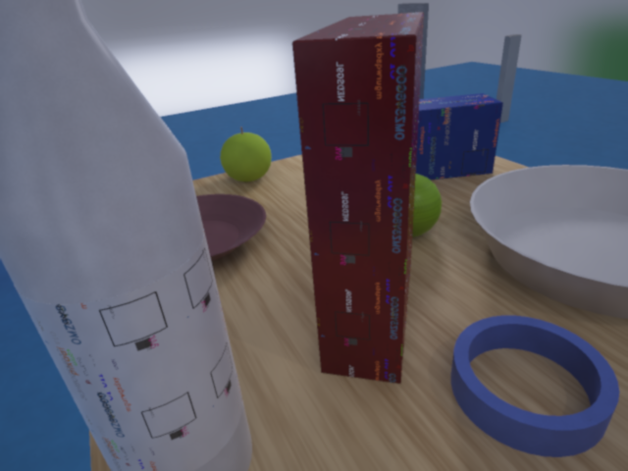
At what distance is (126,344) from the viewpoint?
0.536 feet

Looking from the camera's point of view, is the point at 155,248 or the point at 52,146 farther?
the point at 155,248

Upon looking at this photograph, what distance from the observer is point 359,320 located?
0.274 metres

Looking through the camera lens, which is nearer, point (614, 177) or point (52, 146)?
point (52, 146)

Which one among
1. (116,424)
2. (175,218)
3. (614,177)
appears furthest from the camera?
(614,177)

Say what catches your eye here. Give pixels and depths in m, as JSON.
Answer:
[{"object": "box", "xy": [360, 184], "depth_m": 0.227}]

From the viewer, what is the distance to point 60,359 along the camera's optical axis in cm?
17.1

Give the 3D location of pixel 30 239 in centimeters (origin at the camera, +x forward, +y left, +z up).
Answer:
(13.8, 9.2, -0.1)

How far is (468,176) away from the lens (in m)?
0.596

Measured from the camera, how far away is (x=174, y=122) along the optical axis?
4126 millimetres

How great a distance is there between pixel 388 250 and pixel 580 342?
15.5 centimetres

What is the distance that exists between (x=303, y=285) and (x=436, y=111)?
30.0 centimetres

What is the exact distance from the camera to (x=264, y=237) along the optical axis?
48.6cm

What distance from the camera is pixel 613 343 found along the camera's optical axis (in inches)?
12.33

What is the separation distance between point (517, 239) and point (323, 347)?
258 mm

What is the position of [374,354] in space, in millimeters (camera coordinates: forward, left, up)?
(286, -41, -80)

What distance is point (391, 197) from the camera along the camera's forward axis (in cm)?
22.6

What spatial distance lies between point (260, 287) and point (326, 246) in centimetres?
16.8
